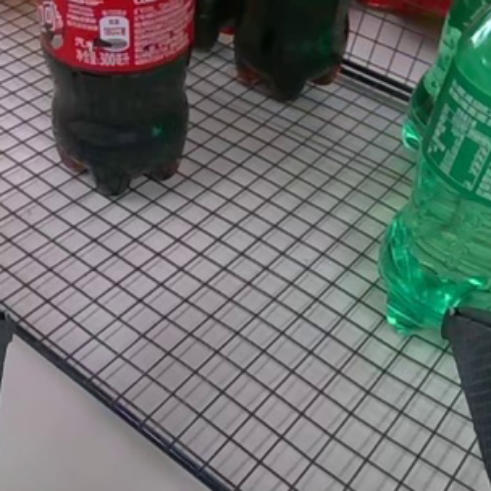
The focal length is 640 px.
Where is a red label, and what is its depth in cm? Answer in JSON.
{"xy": [99, 29], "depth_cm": 23.7}
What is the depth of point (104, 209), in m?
0.300
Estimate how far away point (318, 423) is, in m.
0.227
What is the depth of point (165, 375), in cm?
23.9
